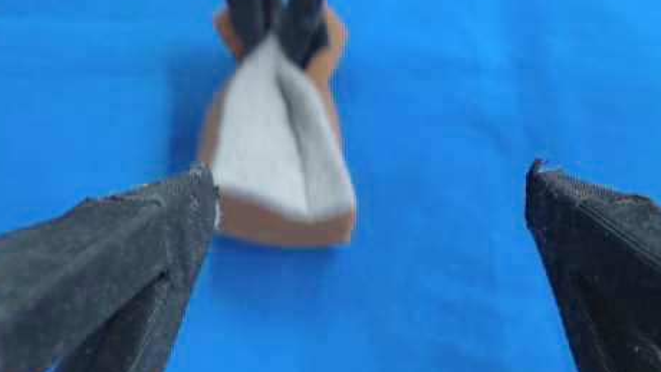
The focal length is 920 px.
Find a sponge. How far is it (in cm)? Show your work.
Position in the image: (269, 145)
Edge pixels: (269, 35), (280, 246)
Span in pixels = √((280 - 269)² + (246 - 35)²) = 211 px
Physical span ≈ 7.0 cm
Distance from the camera = focal length · physical span / span in pixels = 920 · 7.0 / 211 = 30.5 cm
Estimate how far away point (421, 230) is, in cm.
33.2
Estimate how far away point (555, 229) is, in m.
0.15
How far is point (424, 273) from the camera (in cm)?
32.4
